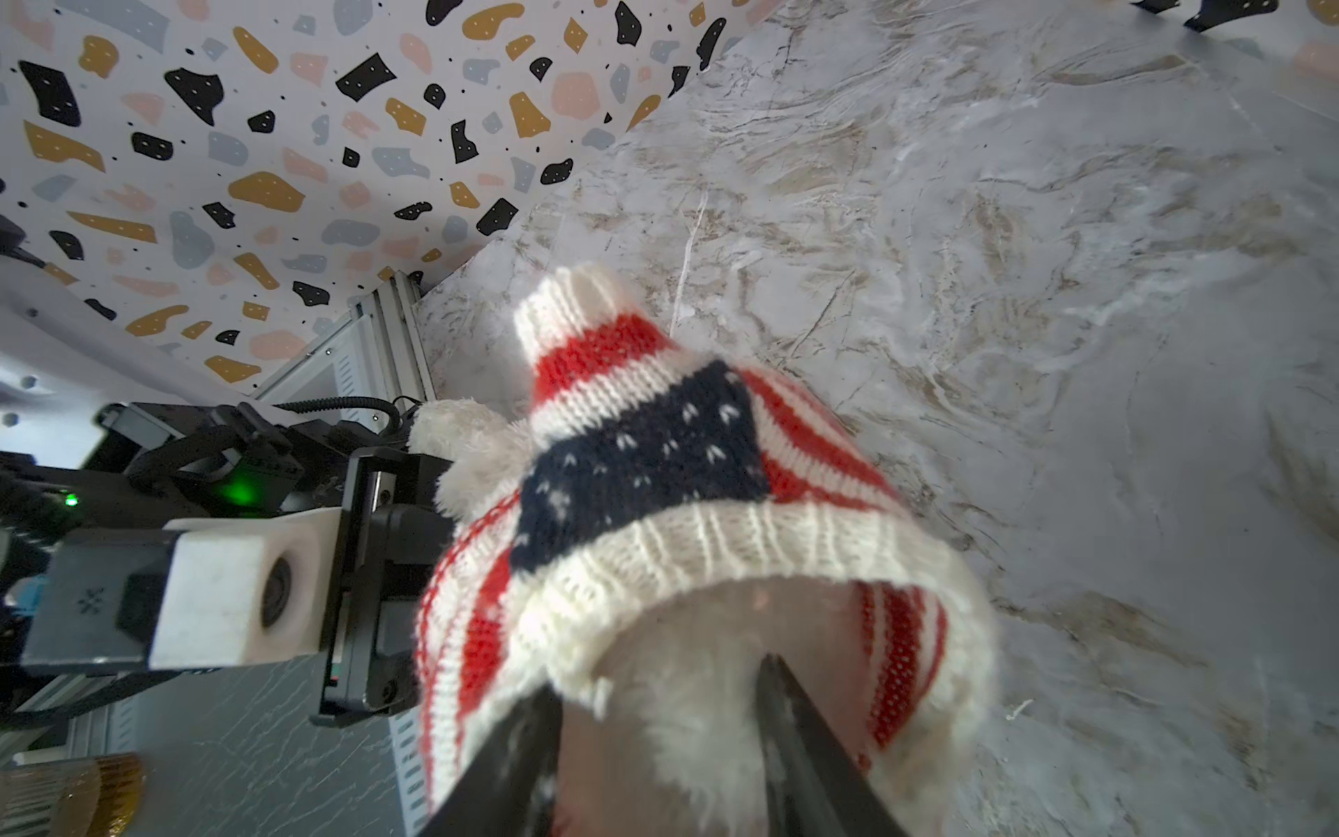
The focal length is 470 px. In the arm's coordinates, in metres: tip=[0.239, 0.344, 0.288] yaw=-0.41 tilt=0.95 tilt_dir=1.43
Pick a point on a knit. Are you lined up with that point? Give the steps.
Knit: at (648, 536)
Where the gripper would land if it went straight down: (790, 656)
Gap right in the image: about 0.012 m, after correcting for the viewing angle (in raw pixels, the point is left of the landing spot)
Gap up in the image: about 0.020 m
Image right, in the arm's axes = (cos(yaw), sin(yaw)) = (cos(-0.41), sin(-0.41)) = (0.917, -0.399)
Image up, in the arm's axes = (-sin(yaw), cos(yaw)) = (0.399, 0.917)
Move = gap right * image right + gap up * image up = 0.012 * (0.917, -0.399) + 0.020 * (0.399, 0.917) = (0.019, 0.014) m
Goal = tip + move = (0.239, 0.344) + (0.019, 0.014) = (0.258, 0.358) m
Length of the move = sqrt(0.019^2 + 0.014^2) = 0.024 m
Lined up (within 0.02 m)? 0.024 >= 0.02, so no
